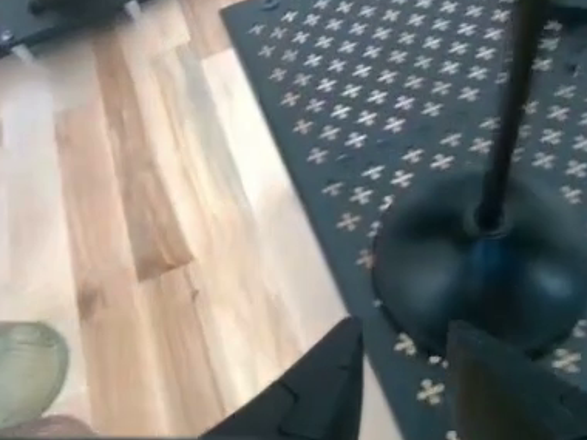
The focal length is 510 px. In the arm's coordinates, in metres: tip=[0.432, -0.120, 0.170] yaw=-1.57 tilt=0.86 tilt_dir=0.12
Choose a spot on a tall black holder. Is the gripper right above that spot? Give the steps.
Tall black holder: at (484, 244)
Where the gripper would land: (416, 389)
Offset right in the picture ≈ 0.024 m
Offset up in the picture ≈ 0.045 m
Picture right, in the arm's axes = (cos(yaw), sin(yaw)) = (cos(-1.57), sin(-1.57)) = (0.001, -1.000)
Picture up, in the arm's axes = (-sin(yaw), cos(yaw)) = (1.000, 0.001)
Move = offset right * picture right + offset up * picture up = 0.024 * (0.001, -1.000) + 0.045 * (1.000, 0.001) = (0.045, -0.024) m
Target = tip + move = (0.432, -0.120) + (0.045, -0.024) = (0.477, -0.144) m
Length of the move = sqrt(0.045^2 + (-0.024)^2) = 0.051 m
Lined up (within 0.02 m)? 0.051 >= 0.02, so no
